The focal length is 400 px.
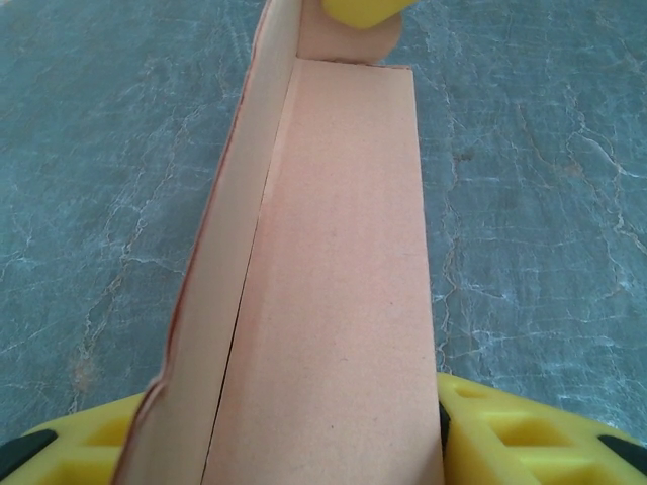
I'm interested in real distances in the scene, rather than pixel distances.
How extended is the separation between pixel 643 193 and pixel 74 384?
31.2cm

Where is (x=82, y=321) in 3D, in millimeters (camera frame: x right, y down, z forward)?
(-116, 38, 193)

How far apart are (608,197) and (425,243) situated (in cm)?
19.6

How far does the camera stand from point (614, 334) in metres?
0.178

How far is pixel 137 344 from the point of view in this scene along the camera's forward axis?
185 mm

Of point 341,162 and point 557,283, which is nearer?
point 341,162

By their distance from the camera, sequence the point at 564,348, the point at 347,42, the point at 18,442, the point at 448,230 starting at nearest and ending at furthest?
the point at 18,442
the point at 347,42
the point at 564,348
the point at 448,230

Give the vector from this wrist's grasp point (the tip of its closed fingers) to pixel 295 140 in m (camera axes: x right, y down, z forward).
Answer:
(-0.008, -0.063, 0.016)

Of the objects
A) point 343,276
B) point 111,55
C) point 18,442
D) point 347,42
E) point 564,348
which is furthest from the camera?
point 111,55

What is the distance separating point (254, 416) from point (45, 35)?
0.434m

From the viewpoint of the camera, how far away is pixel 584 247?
0.206 metres

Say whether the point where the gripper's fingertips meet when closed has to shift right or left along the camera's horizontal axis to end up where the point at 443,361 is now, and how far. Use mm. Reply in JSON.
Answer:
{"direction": "right", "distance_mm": 54}

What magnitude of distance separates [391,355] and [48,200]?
0.248 m

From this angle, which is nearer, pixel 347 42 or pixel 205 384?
pixel 205 384

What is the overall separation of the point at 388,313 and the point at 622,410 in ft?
0.479

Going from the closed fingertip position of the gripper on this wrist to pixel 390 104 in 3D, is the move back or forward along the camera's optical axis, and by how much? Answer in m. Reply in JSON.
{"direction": "forward", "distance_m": 0.027}

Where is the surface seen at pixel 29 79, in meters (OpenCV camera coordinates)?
(-0.234, -0.133, 0.319)

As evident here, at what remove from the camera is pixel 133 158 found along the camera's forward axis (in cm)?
25.9

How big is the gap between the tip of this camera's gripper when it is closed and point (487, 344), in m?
0.114

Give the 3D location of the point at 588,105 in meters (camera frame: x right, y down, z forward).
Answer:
(0.186, -0.095, 0.271)

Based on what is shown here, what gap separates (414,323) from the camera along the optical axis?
0.079 m

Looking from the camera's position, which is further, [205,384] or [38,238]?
[38,238]

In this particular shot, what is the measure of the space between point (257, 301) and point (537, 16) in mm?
391

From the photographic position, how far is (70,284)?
206mm

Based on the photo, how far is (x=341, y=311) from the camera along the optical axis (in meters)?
0.081

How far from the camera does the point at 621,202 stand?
0.727ft

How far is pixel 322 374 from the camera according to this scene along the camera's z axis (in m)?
0.073
